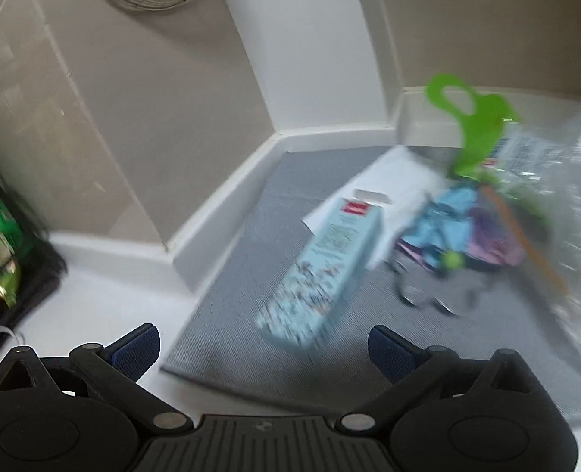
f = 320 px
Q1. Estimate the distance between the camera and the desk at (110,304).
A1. 329 mm

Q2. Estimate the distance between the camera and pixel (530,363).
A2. 149 mm

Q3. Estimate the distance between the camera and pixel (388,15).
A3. 330 mm

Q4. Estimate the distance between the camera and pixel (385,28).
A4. 339 mm

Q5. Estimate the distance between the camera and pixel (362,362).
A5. 193 mm

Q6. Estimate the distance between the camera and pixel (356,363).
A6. 194 mm

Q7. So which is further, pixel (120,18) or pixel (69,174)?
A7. pixel (69,174)

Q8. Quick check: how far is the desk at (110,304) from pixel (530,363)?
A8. 410 mm

